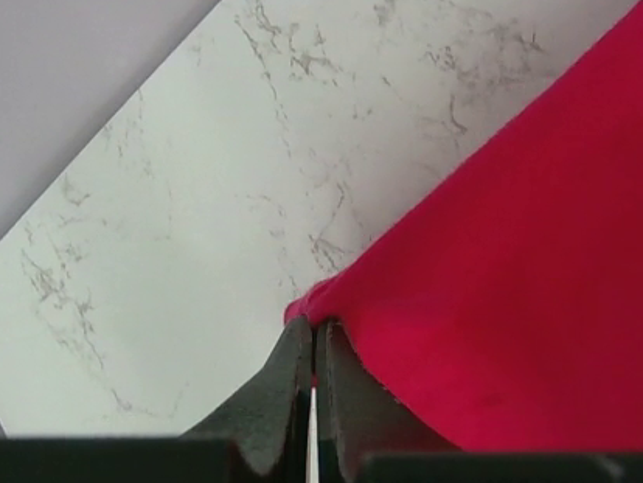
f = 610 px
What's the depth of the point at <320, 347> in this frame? approx. 4.8 inches
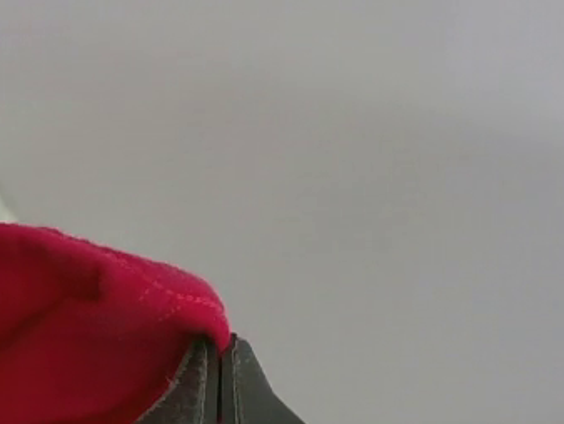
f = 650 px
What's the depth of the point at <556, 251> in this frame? approx. 18.5 inches
